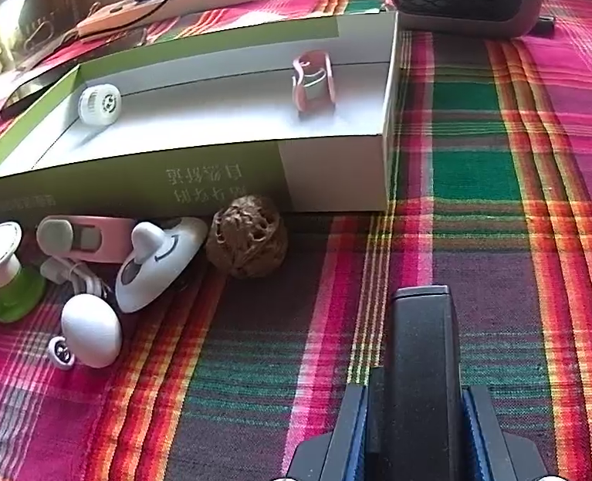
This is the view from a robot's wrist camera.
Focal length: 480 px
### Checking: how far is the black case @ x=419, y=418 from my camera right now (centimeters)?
Approx. 10 cm

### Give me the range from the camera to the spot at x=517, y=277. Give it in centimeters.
Approx. 15 cm

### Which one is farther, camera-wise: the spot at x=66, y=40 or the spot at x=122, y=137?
The spot at x=66, y=40

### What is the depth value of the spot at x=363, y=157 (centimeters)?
Approx. 17 cm

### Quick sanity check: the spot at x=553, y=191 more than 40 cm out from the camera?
No

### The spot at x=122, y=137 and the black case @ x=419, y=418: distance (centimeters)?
Approx. 26 cm

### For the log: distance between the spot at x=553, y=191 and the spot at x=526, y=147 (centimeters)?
Approx. 3 cm

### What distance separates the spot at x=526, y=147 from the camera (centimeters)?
Approx. 20 cm

